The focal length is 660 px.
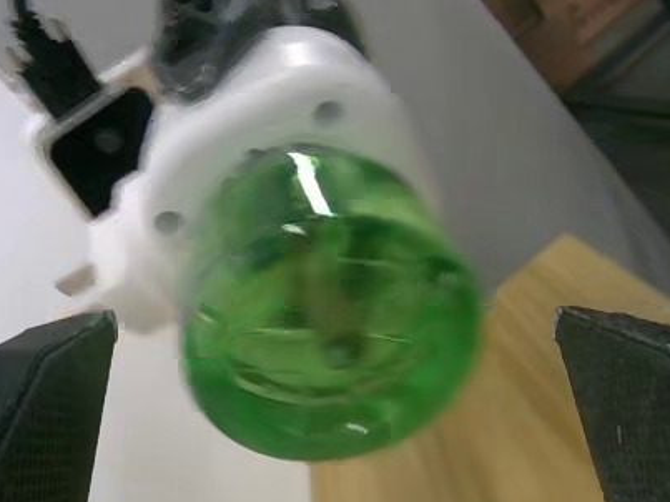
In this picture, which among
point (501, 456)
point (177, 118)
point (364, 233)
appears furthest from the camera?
point (501, 456)

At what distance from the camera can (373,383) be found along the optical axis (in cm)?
10.3

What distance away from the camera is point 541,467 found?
0.395 m

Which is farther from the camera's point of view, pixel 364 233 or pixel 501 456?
pixel 501 456

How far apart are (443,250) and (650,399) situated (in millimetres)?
34

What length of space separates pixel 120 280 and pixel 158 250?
19mm

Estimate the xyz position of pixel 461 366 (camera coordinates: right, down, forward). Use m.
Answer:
(0.020, 0.018, 0.105)

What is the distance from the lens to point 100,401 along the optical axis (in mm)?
90

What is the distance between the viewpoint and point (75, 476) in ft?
0.255

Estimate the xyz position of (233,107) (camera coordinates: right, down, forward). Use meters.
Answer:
(-0.019, -0.027, 0.124)

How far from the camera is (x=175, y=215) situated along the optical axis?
0.446 feet

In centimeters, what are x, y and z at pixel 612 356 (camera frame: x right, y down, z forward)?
(3.7, 1.4, 9.1)

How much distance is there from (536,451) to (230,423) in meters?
0.343

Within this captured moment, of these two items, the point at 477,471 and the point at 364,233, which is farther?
the point at 477,471

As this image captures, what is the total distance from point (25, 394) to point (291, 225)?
0.155ft

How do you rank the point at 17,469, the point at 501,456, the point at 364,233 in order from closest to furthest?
the point at 17,469 < the point at 364,233 < the point at 501,456

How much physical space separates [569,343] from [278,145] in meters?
0.061

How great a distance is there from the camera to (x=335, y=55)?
12.9 cm

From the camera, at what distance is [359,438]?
0.354 feet

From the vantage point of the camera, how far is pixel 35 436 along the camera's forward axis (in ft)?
0.222

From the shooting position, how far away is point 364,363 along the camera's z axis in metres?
0.102

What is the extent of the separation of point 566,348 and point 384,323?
29 mm
